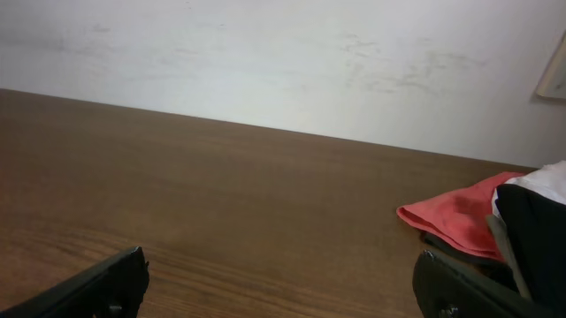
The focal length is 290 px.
Between the spot at <237, 230> and the spot at <431, 164>, what's the distance?
(A) 0.66 m
(B) 0.40 m
B
How far from the camera would you say the spot at <431, 164> is?
(A) 0.20 m
(B) 0.12 m
(C) 0.55 m
(D) 0.33 m
C
What's the depth to the spot at <237, 230>?
(A) 0.70 m
(B) 1.36 m
(C) 0.36 m
C
In this picture, how far from the camera is the spot at <336, 219>?
(A) 0.78 m
(B) 0.19 m
(C) 0.39 m
(D) 0.10 m
C
In three-dimensional space, how far apart are the spot at <550, 34> and the spot at <56, 144>?
(A) 4.00 m
(B) 0.87 m
(C) 1.86 m
B
Has the spot at <395, 167> got more than 0.25 m of space between it and the camera?
(A) Yes
(B) No
A
